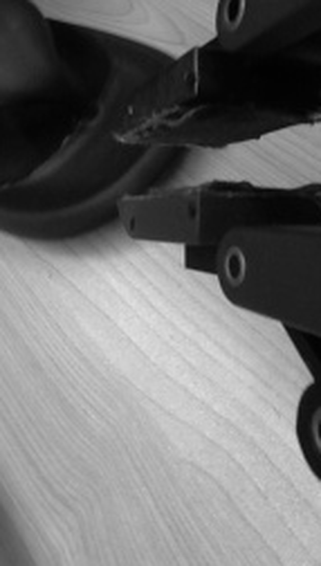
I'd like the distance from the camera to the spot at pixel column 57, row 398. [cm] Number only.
21.1
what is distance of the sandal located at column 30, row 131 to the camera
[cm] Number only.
22.8
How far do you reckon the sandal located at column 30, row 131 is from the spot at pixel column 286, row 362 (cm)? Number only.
15.6
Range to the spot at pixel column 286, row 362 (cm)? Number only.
17.5
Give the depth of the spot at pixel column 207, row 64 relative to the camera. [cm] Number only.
7.4
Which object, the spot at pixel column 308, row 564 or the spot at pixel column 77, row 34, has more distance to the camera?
spot at pixel column 77, row 34
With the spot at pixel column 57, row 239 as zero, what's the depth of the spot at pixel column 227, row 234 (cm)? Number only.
-15.7
